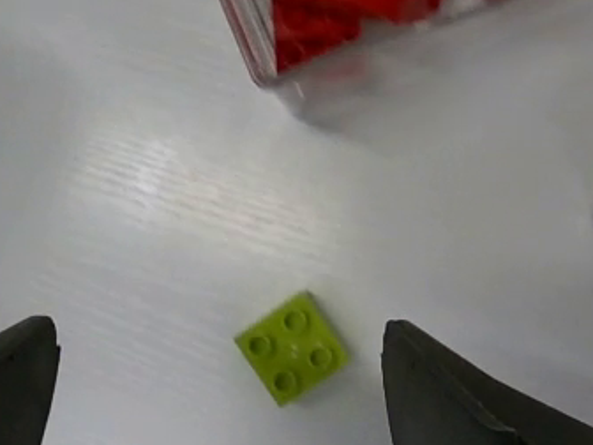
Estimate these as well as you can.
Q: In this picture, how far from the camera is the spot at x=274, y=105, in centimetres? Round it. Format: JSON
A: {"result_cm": 28}
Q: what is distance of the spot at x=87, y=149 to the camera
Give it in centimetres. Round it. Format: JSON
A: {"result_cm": 29}
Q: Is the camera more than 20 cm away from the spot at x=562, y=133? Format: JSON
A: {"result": true}
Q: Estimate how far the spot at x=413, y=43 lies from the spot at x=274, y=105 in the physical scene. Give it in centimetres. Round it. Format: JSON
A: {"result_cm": 6}
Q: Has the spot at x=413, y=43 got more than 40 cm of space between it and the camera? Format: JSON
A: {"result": false}
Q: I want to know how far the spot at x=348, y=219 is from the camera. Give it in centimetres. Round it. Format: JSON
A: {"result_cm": 27}
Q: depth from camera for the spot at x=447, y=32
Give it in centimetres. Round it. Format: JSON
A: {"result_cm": 27}
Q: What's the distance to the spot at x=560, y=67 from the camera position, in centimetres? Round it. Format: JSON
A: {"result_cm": 27}
